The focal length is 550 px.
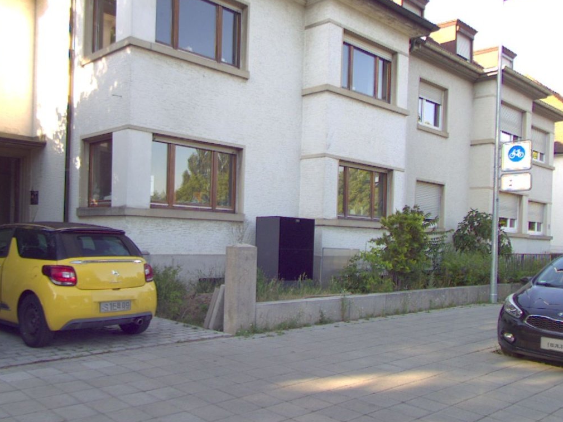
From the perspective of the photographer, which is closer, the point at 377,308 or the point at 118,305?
the point at 118,305

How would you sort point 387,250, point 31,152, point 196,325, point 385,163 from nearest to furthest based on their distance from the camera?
point 196,325, point 387,250, point 31,152, point 385,163

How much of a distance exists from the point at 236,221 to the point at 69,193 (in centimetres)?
359

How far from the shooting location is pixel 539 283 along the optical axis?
776 cm

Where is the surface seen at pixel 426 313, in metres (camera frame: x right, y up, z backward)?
(2.64, -1.85, -10.74)

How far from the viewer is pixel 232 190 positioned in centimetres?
1204

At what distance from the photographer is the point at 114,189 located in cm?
1011

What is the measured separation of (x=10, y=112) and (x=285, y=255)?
7119 mm

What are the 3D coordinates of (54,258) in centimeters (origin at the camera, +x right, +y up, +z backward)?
(-263, -53, -612)

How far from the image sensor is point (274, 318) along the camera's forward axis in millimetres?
8292

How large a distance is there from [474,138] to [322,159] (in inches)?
363

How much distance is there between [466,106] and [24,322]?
17.2m

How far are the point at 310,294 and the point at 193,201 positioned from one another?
10.8 feet

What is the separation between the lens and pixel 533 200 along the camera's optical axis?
25116mm

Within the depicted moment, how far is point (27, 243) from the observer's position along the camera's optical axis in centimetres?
644

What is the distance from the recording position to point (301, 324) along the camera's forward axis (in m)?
8.71

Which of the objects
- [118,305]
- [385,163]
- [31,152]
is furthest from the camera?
[385,163]

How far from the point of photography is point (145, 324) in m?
7.25

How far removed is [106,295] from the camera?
6300mm

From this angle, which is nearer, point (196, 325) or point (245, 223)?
point (196, 325)

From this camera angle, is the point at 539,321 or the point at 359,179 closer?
the point at 539,321

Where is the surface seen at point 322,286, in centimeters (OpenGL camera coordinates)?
(74, -137, -1055)

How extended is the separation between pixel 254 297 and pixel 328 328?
1.27 meters
